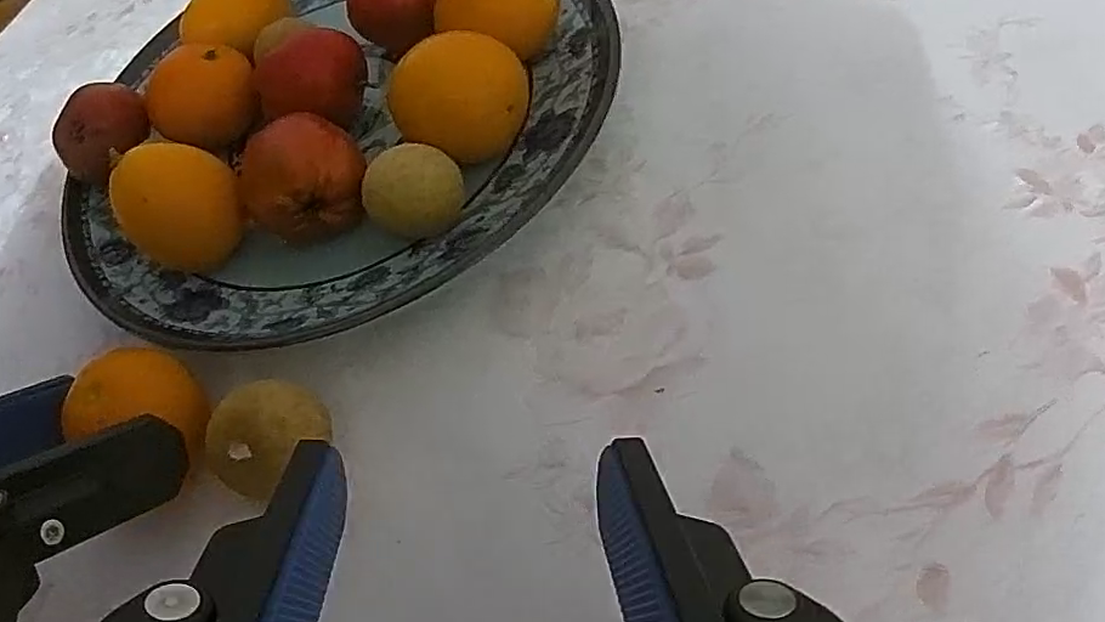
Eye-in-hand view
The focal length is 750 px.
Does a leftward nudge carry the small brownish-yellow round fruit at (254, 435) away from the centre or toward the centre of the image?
away from the centre
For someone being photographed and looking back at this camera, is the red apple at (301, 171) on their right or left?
right
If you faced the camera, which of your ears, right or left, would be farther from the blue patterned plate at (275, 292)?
left
